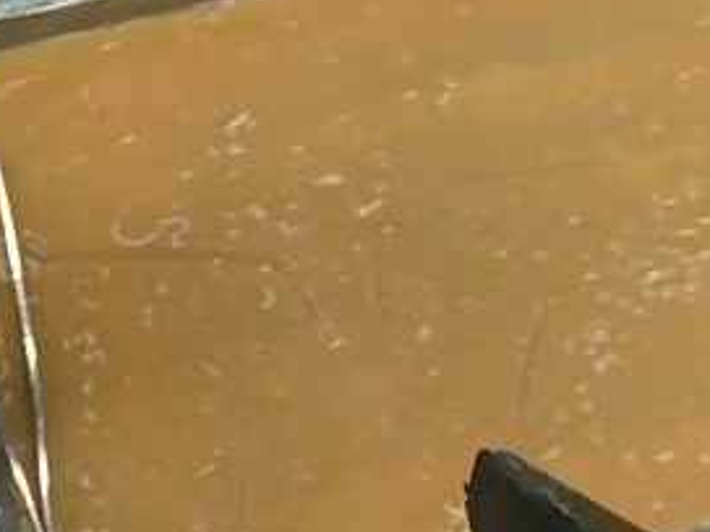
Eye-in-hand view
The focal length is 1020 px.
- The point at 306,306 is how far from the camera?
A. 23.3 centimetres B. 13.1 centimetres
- A.
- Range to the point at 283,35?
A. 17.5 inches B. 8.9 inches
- B.
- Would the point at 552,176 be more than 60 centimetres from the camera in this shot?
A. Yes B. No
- B.
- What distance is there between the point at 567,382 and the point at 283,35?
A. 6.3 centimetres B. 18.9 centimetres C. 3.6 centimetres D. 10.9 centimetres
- D.
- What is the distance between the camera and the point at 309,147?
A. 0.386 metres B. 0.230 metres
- B.
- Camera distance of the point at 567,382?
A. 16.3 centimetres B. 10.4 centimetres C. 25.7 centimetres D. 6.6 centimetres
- C.
